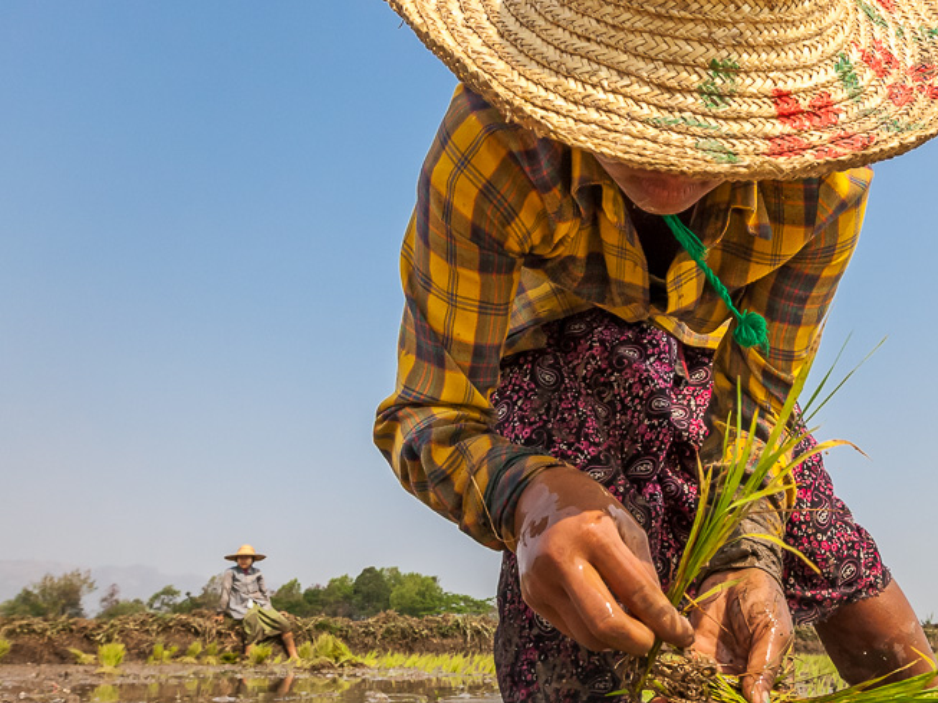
The plaid shirt @ [569, 263] is at a depth of 864mm.
